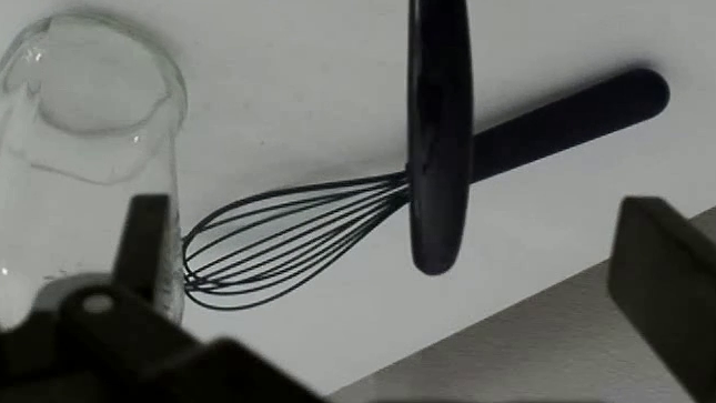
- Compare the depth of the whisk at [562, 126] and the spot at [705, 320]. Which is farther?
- The whisk at [562, 126].
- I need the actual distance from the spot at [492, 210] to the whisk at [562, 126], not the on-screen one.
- About 9.0 centimetres.
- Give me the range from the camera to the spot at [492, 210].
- About 47.4 centimetres.
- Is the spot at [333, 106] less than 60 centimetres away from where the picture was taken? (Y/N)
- Y.
